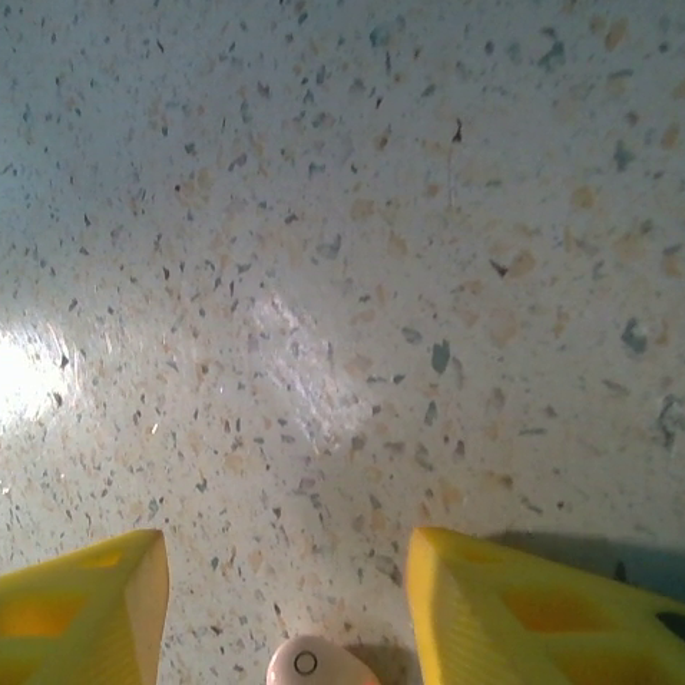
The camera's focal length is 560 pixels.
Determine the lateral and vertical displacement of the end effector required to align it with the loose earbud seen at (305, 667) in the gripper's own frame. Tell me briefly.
Just 0.1 inches to the right and 0.8 inches down.
